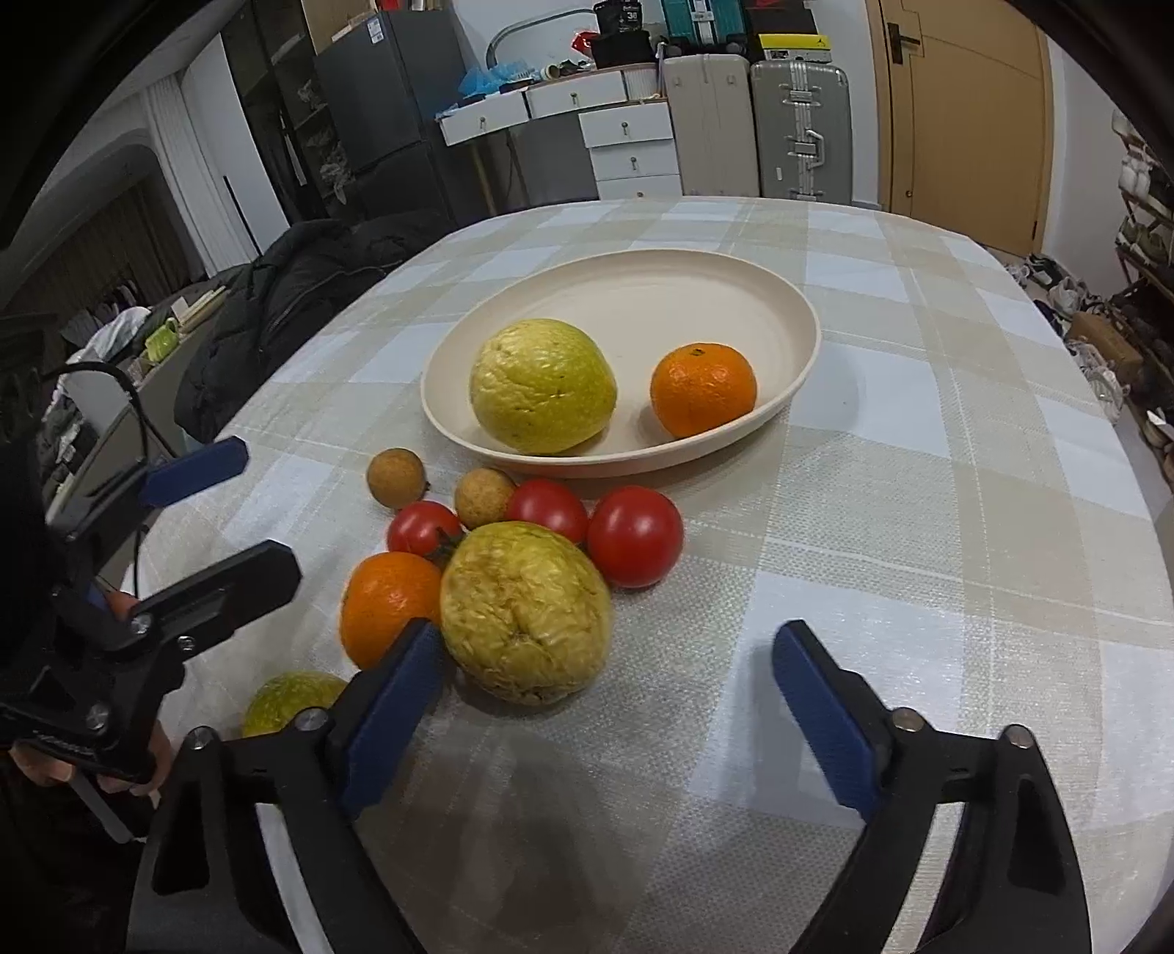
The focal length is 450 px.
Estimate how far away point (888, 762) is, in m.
0.057
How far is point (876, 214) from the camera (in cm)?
38.2
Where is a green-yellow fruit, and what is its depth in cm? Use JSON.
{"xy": [290, 700], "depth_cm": 9.2}
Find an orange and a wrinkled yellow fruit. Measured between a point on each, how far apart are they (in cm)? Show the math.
Orange: pixel (704, 388), depth ~ 15.7 cm
Wrinkled yellow fruit: pixel (543, 386), depth ~ 16.1 cm
Difference across the image ~ 5.9 cm
Depth difference = 16.1 - 15.7 = 0.4 cm
Total distance = sqrt(difference across the image**2 + depth difference**2) = sqrt(5.9**2 + 0.4**2) = 5.9 cm
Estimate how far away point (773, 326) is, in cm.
22.3
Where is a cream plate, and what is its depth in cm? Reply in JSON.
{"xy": [734, 287], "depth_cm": 24.8}
